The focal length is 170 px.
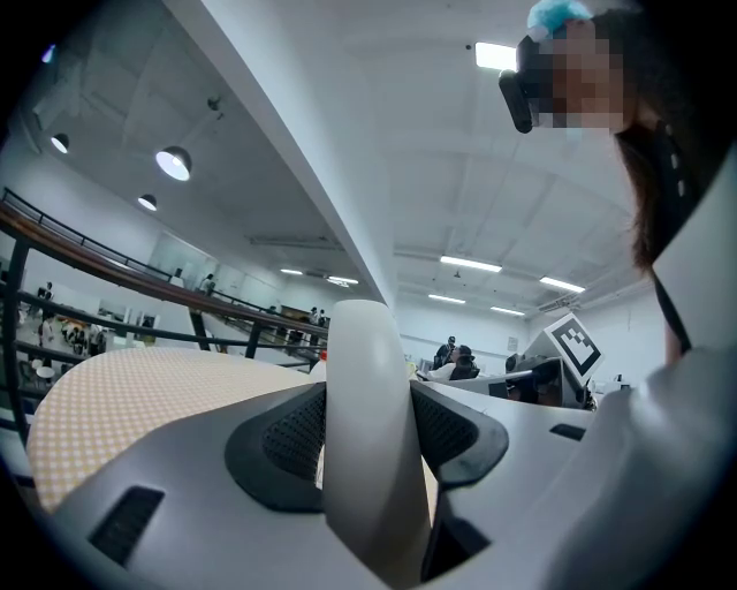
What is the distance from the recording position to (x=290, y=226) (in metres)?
4.507

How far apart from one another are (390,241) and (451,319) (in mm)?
3750

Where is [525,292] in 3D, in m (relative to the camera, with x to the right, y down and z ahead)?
(5.184, -0.143, 4.509)

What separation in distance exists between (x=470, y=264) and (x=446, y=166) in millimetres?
1876

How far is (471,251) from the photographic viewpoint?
3935 mm

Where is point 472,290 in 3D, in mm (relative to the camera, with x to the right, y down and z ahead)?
(3788, -198, 5663)

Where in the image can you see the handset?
(366, 461)

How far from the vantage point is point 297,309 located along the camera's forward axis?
6.591 metres

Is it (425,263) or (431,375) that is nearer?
(431,375)

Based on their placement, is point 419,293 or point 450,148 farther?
point 419,293

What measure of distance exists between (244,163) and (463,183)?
13.368 ft

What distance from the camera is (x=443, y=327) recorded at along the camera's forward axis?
5.862 meters

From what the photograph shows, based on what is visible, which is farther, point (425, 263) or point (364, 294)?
point (364, 294)

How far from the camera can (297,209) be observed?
3.733m

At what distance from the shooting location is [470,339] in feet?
18.233

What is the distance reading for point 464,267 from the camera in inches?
176.49

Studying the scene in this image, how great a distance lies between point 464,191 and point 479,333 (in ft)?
16.349

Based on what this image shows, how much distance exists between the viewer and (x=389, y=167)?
2.506m
